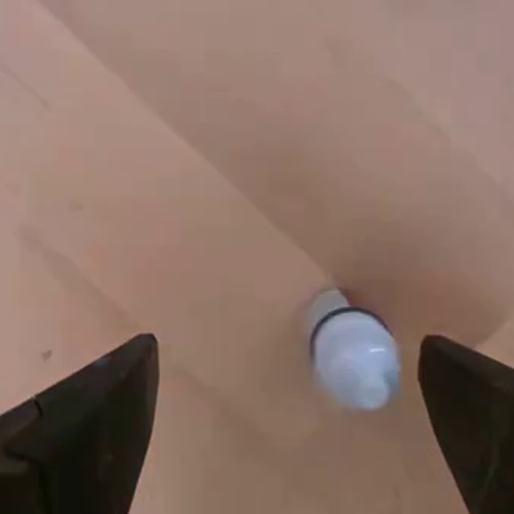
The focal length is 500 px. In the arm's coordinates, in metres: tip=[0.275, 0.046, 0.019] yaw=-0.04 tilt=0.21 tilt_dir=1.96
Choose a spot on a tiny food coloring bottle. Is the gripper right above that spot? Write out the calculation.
Tiny food coloring bottle: pixel (350, 356)
Spot straight below the gripper: (299, 322)
Error right in the image: about 0.011 m
Error up in the image: about 0.002 m
Image right, in the arm's axes = (cos(yaw), sin(yaw)) = (cos(-0.04), sin(-0.04)) = (0.999, -0.040)
Image up, in the arm's axes = (-sin(yaw), cos(yaw)) = (0.040, 0.999)
Move = error right * image right + error up * image up = 0.011 * (0.999, -0.040) + 0.002 * (0.040, 0.999) = (0.011, 0.002) m
Goal = tip + move = (0.275, 0.046) + (0.011, 0.002) = (0.286, 0.048) m
Length of the move = sqrt(0.011^2 + 0.002^2) = 0.011 m
Lined up (within 0.02 m)? 0.011 < 0.02, so yes
